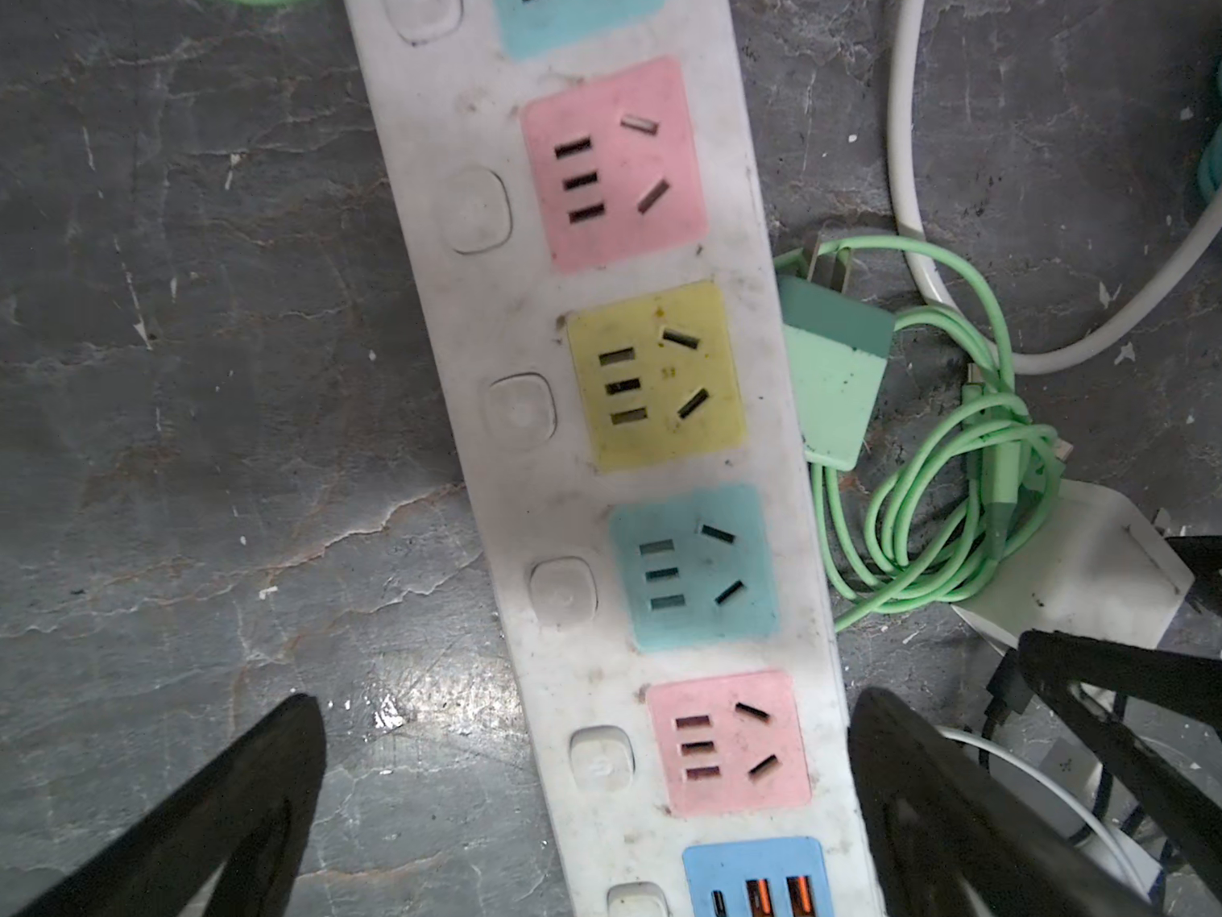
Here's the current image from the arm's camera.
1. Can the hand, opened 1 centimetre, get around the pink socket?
No
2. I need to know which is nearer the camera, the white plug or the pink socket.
The pink socket
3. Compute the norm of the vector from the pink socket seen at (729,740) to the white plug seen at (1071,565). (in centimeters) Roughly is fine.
About 13 centimetres
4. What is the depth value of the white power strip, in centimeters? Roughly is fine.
About 13 centimetres
